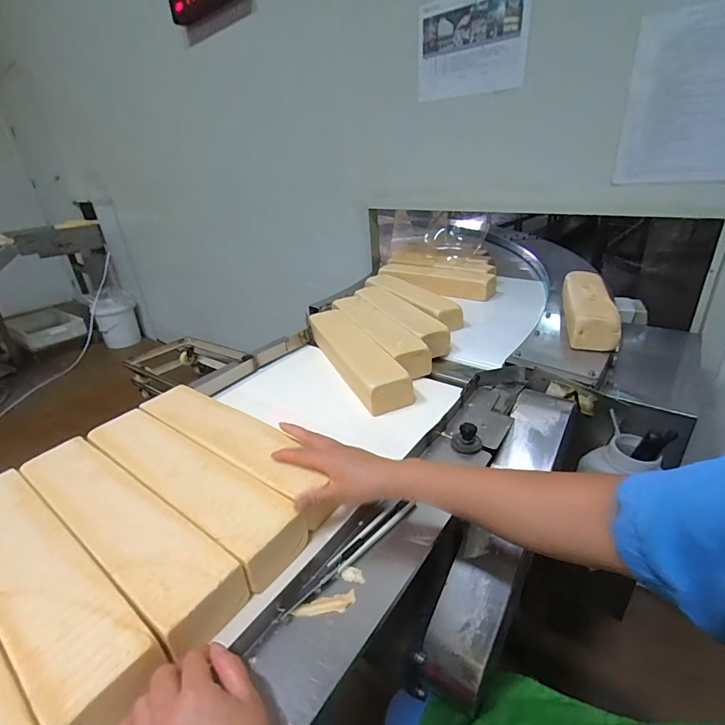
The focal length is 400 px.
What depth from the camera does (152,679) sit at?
302mm

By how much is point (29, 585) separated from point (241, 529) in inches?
7.39

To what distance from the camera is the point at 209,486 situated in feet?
1.512

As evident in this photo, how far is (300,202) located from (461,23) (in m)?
0.716

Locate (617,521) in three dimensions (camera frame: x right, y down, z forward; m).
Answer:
(0.217, 0.135, 0.340)

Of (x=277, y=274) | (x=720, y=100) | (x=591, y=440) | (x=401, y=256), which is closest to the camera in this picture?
(x=591, y=440)

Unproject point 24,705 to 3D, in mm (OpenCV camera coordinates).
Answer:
(-238, 242, 282)

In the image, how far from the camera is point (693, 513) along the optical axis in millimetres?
275

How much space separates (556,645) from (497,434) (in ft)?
3.117

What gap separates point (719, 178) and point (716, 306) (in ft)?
0.843

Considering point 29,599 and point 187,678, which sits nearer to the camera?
point 187,678

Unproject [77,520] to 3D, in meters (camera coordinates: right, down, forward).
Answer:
(-0.304, 0.169, 0.428)

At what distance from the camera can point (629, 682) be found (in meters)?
1.041

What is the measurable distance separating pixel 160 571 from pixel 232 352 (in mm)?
2308

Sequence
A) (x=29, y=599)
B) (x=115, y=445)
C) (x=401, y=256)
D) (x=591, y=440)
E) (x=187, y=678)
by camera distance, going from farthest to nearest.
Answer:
(x=401, y=256) → (x=591, y=440) → (x=115, y=445) → (x=29, y=599) → (x=187, y=678)

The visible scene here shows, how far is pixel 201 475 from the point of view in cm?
47.9

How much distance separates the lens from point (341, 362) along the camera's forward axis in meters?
0.733

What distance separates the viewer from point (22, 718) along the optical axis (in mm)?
275

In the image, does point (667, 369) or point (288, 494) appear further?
point (667, 369)

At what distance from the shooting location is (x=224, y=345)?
2439 mm

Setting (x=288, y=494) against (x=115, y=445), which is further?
(x=115, y=445)

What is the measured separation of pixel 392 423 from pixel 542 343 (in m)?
0.335

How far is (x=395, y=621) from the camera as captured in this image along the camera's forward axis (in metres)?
0.504
